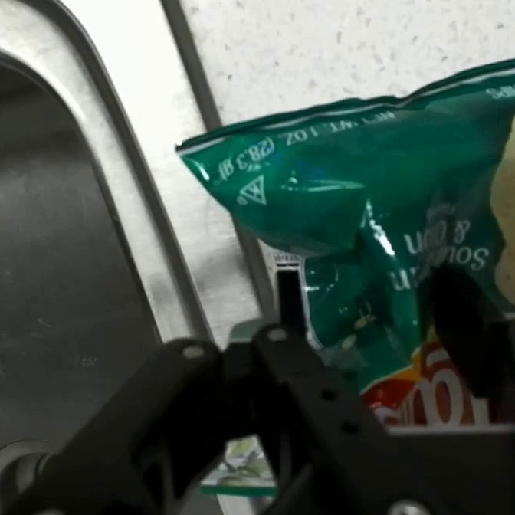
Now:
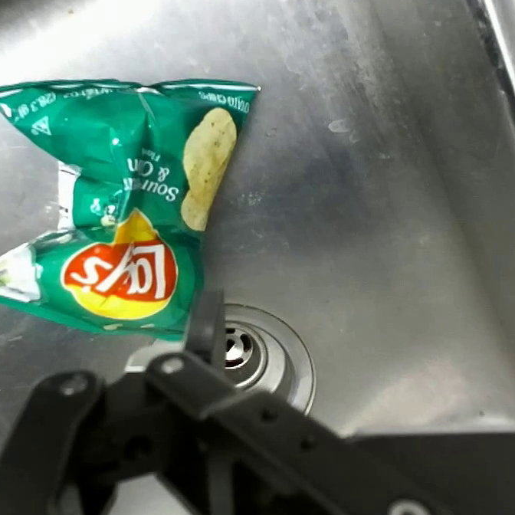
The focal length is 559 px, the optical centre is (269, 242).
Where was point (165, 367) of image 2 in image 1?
on the gripper
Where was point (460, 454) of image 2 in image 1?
on the gripper
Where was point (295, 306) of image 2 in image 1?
hidden
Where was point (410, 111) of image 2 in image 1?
hidden
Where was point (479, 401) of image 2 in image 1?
out of view
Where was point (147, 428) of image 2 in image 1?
on the gripper
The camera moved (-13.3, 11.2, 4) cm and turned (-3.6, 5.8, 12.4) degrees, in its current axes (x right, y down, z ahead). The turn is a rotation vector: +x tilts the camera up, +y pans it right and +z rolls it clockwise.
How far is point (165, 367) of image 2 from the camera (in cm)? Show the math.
Same point in image 1: it moves with the camera, so can't triangulate
Depth by eye: about 11.1 cm
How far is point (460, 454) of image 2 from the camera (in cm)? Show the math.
Same point in image 1: it moves with the camera, so can't triangulate
Depth by eye: about 8.9 cm
